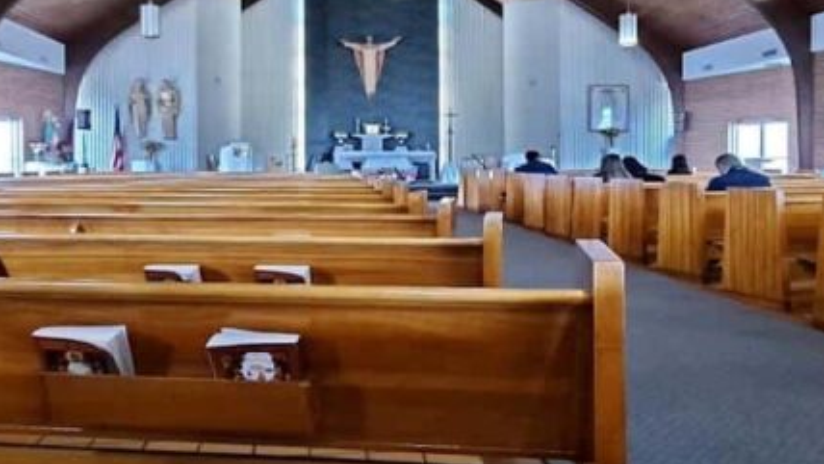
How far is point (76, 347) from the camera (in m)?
1.340
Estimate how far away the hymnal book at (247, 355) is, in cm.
131.5
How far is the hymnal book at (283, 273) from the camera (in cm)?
181.5
